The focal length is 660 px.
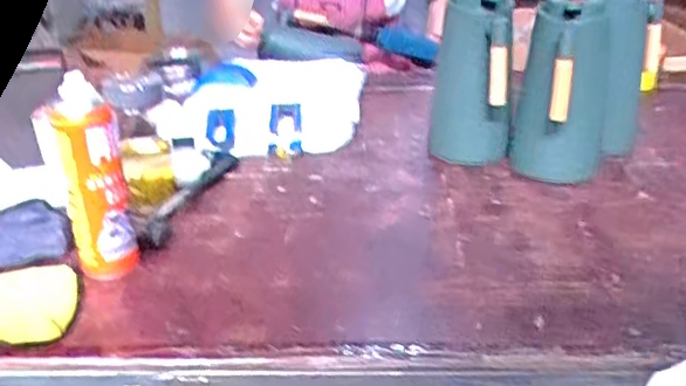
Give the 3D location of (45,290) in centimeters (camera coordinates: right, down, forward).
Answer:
(-32.4, 10.6, 72.0)

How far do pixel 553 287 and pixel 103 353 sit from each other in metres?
0.472

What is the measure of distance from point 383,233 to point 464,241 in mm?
101

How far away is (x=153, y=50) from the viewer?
5.151 feet

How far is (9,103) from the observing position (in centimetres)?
252.6

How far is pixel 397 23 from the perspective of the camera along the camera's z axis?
1814mm

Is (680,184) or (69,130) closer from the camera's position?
(69,130)

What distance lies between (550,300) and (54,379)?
0.508 meters

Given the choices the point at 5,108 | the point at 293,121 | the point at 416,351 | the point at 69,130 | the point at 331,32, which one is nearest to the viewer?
the point at 416,351

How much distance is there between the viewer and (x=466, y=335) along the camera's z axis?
65.5 centimetres

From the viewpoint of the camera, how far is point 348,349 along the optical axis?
0.634m

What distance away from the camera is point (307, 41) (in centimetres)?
185.7

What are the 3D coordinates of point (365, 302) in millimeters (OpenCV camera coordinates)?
(24, 117, 711)

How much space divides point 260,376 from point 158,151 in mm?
405

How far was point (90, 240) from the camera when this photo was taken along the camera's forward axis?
29.60 inches

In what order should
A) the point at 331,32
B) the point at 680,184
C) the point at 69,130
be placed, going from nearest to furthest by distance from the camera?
the point at 69,130 → the point at 680,184 → the point at 331,32

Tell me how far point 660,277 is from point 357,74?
37.52 inches

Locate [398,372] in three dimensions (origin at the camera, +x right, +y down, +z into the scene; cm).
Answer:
(5.3, 17.0, 62.8)

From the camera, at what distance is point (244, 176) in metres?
1.045

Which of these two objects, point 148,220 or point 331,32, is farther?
point 331,32

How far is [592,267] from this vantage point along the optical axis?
0.736 meters

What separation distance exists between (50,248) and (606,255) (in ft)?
2.178

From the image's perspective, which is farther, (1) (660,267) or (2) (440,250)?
(2) (440,250)
